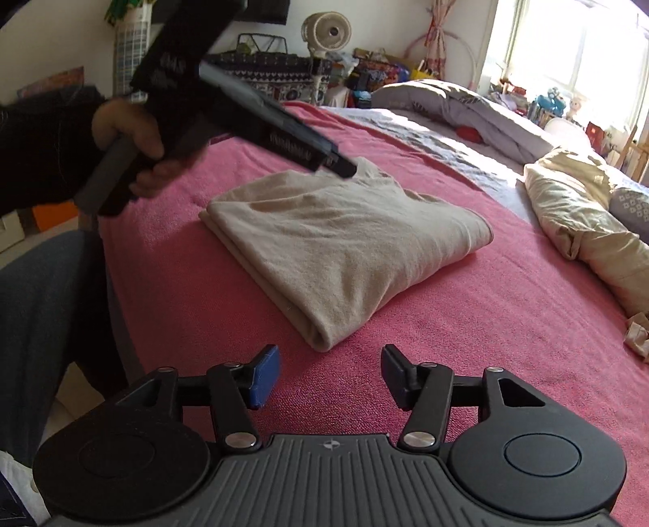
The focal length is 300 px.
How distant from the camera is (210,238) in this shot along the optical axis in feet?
0.828

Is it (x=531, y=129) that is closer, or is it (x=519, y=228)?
(x=519, y=228)

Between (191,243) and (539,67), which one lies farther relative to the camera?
(539,67)

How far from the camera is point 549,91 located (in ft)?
6.207

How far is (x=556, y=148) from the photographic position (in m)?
0.736

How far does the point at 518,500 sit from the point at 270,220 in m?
0.257

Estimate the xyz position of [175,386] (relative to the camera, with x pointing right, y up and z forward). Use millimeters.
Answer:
(-46, -32, 77)

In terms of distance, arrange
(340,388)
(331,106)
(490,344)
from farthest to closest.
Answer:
(331,106)
(490,344)
(340,388)

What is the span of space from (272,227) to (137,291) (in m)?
0.126

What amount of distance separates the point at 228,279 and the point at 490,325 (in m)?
0.227

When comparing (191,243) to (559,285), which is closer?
(191,243)

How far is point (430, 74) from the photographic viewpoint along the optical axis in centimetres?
201.0

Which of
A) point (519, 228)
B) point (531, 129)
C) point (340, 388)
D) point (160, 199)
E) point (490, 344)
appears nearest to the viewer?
point (340, 388)

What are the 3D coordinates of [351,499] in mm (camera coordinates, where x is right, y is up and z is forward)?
(3, -37, 41)

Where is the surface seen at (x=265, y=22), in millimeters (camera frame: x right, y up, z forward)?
(-381, 1483, 1248)

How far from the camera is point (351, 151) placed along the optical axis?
1.738 ft

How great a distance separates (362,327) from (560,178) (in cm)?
76.3

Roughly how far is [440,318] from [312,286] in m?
0.112

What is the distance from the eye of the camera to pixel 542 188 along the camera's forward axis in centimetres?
56.2

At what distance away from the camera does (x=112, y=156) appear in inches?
5.69

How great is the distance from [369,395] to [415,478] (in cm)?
12.9

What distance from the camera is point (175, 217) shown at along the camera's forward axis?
0.273m

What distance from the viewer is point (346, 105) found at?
1.803m
